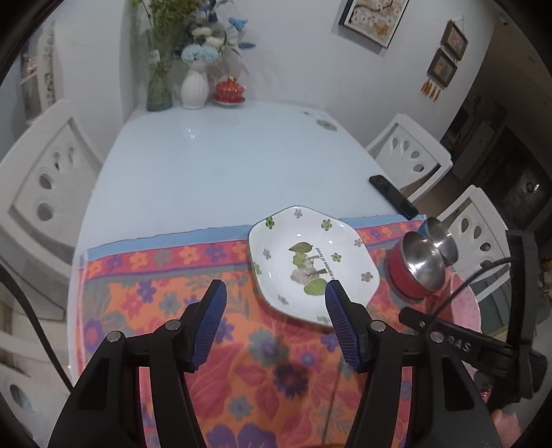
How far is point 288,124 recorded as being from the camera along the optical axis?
0.628 metres

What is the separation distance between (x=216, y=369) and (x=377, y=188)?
1.769 feet

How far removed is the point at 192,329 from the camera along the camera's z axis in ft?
0.243

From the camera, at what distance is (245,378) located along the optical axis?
7.61 inches

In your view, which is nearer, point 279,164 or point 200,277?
point 200,277

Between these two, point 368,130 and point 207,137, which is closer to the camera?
point 207,137

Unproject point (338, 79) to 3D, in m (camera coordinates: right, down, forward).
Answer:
(0.275, -0.644, 0.709)

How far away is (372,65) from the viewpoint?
2.158 feet

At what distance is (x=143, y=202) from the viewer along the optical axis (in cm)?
31.0

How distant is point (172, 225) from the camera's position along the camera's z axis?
29.6 cm

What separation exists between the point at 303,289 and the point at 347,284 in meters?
0.071

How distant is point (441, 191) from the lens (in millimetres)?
2654

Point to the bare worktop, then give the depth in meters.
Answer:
(220, 165), 0.412 meters

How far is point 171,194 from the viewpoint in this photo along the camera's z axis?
33.6 cm

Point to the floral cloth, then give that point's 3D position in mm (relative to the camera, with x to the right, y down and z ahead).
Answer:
(165, 303), at (-131, 89, 222)

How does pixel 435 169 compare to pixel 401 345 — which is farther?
pixel 435 169

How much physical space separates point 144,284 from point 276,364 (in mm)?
190

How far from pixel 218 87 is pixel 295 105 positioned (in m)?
0.348

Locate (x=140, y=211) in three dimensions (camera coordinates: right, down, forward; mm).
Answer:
(-219, -31, 298)
